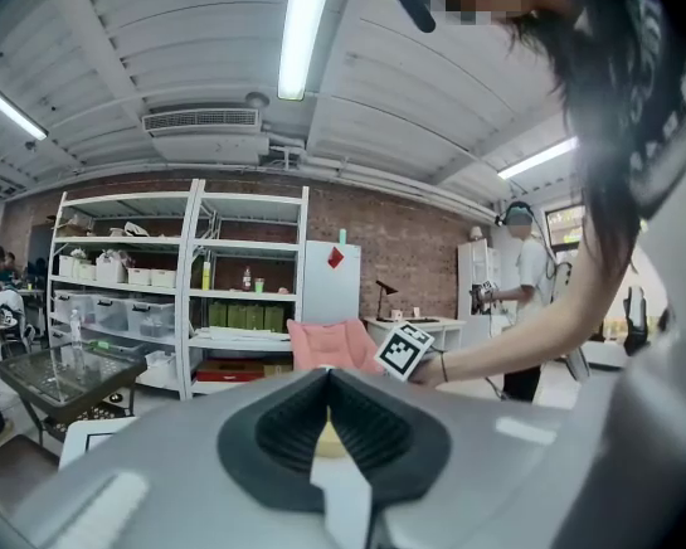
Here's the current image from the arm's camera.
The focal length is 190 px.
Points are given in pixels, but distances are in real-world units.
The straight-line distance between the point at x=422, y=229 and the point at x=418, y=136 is 138cm.
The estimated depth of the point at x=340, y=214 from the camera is 246cm.
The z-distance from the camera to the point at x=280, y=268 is 213cm.
